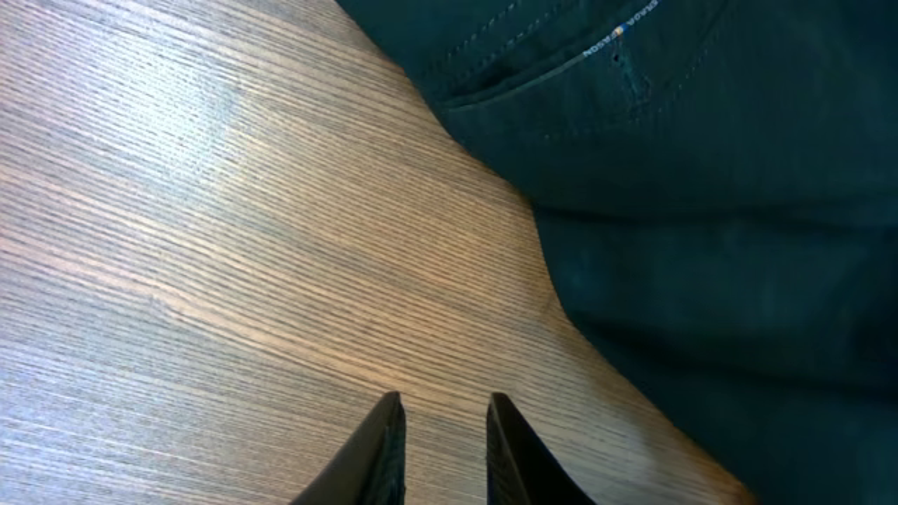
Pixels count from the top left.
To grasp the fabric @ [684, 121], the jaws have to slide right.
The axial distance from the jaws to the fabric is 7.2 cm.
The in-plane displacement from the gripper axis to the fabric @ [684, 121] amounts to 7.3 cm to the right and 4.8 cm up.
